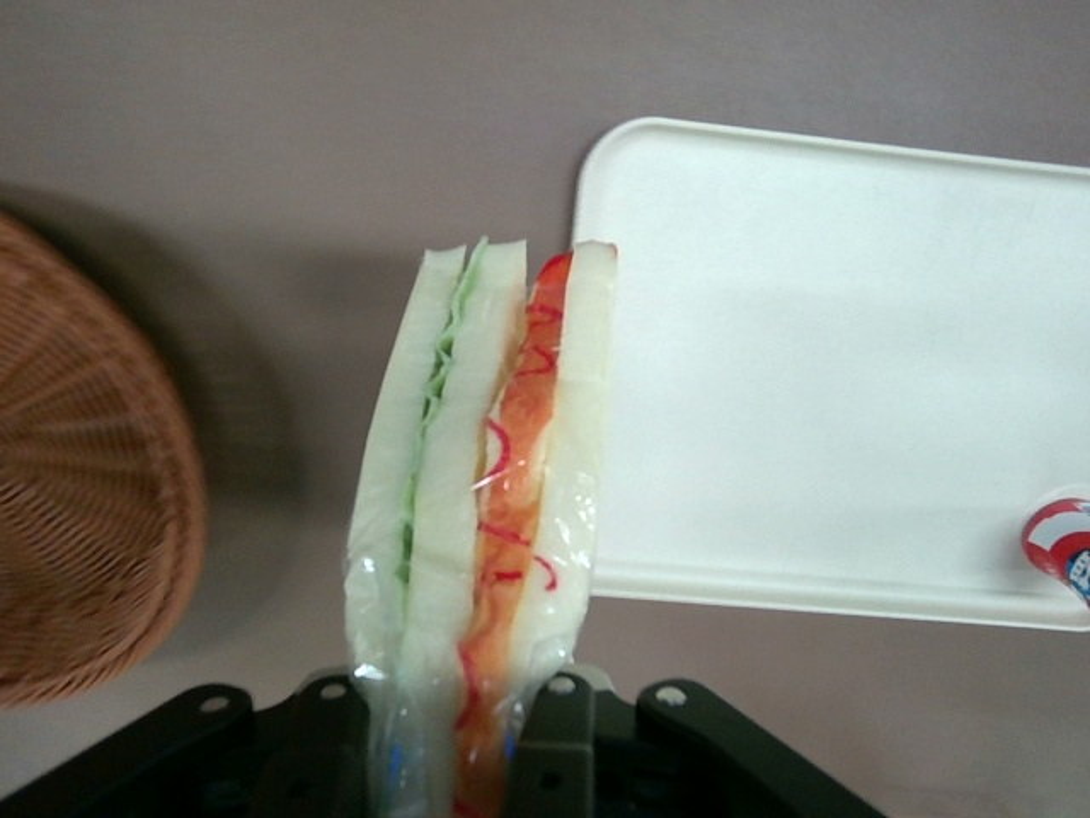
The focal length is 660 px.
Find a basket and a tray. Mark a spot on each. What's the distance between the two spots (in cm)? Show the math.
Basket: pixel (79, 495), depth: about 37.4 cm
Tray: pixel (818, 360), depth: about 36.0 cm
Gap in the image plane: about 42.2 cm
Depth gap = 37.4 - 36.0 = 1.4 cm
Straight-line distance = sqrt(gap in the image plane^2 + depth gap^2) = sqrt(42.2^2 + 1.4^2) = 42.2 cm
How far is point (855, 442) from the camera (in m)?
0.377
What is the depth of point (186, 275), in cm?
34.5
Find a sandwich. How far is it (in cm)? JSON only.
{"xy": [486, 495], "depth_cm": 12.9}
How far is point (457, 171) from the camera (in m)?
0.329
